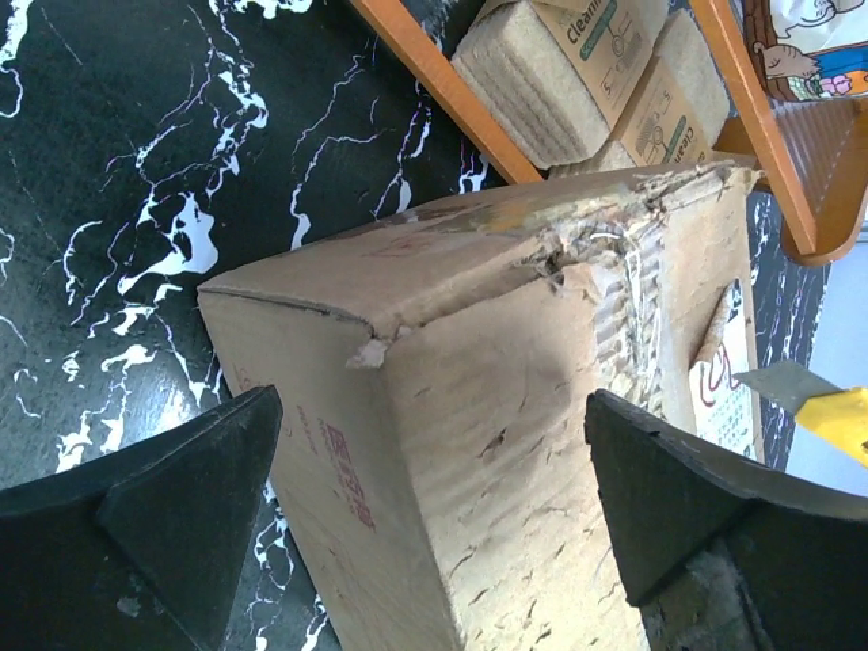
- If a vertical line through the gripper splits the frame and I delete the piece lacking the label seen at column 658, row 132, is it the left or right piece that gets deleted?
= left
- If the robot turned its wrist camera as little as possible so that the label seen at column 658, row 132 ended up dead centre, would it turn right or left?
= right
